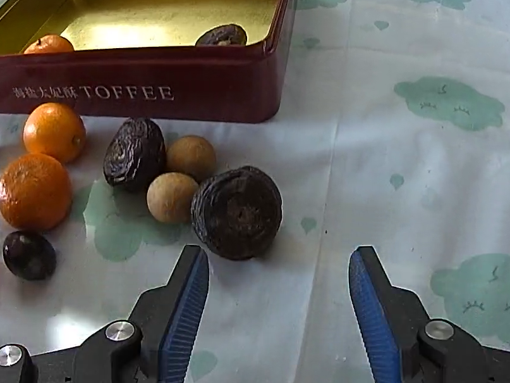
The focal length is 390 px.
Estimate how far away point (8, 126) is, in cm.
22.9
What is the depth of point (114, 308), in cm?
15.4
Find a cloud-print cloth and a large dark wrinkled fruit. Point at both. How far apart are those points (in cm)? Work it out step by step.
Cloud-print cloth: at (470, 105), depth ≈ 22.2 cm
Large dark wrinkled fruit: at (237, 211), depth ≈ 15.8 cm
Difference across the image ≈ 14.7 cm
Depth difference = 22.2 - 15.8 = 6.4 cm
Total distance = sqrt(difference across the image^2 + depth difference^2) = sqrt(14.7^2 + 6.4^2) = 16.0 cm
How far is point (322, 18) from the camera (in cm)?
28.5
